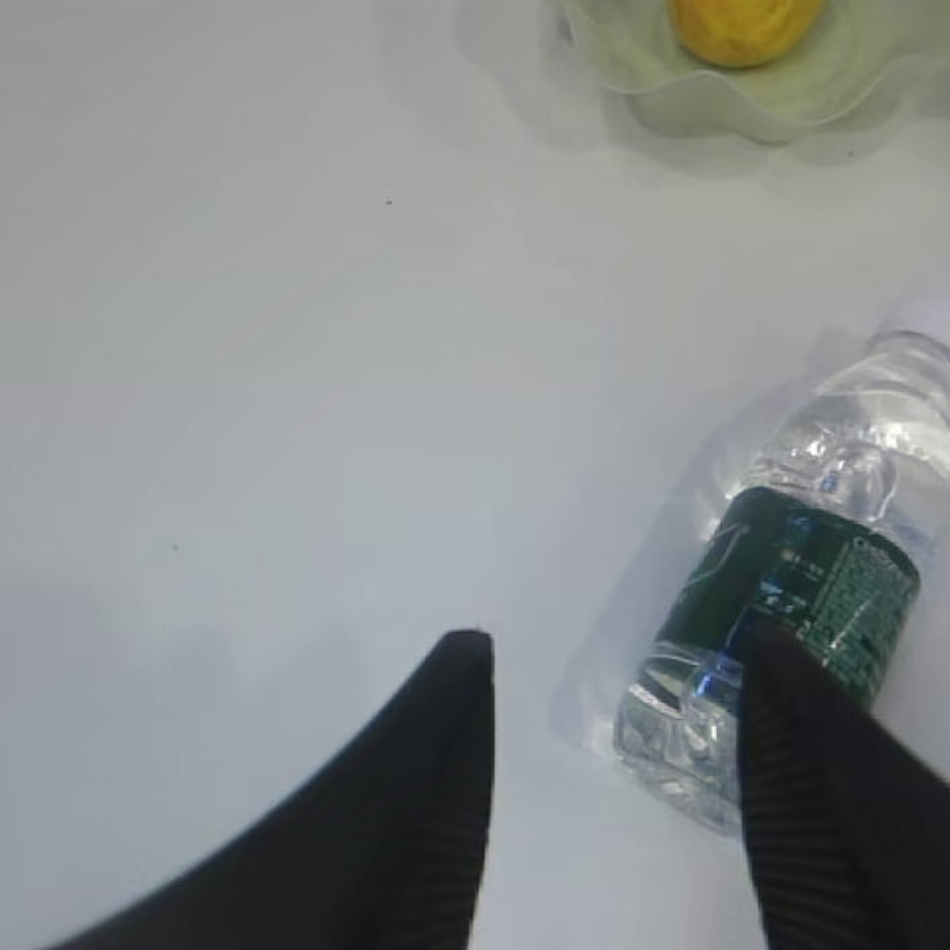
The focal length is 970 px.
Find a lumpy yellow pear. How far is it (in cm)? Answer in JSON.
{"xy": [713, 34], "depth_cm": 40.7}
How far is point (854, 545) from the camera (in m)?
0.26
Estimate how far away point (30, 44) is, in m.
0.46
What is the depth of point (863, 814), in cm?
7.9
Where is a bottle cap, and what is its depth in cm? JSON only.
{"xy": [935, 317], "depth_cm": 31.8}
